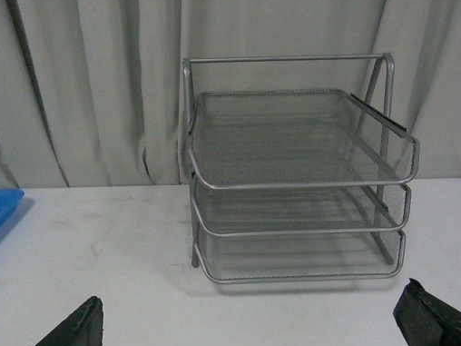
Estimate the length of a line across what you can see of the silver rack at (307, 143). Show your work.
Real size ≈ 24.4 cm
Edges: (192, 171), (416, 163)
Size in pixels = √((416 - 192)² + (171 - 163)²) = 224 px
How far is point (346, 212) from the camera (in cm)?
61.5
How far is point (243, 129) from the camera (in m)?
0.69
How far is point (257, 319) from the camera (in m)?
0.44
